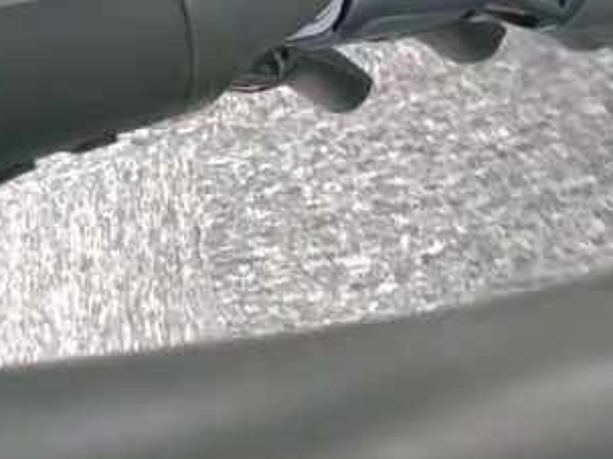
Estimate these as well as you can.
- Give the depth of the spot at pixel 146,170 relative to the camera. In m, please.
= 0.741
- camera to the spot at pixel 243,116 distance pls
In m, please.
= 0.686
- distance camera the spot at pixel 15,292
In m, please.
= 0.817
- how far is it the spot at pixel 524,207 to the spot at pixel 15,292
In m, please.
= 0.480
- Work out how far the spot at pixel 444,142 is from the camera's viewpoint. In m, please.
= 0.579
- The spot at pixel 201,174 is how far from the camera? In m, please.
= 0.705
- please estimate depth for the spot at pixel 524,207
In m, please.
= 0.537
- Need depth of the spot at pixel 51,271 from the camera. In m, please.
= 0.792
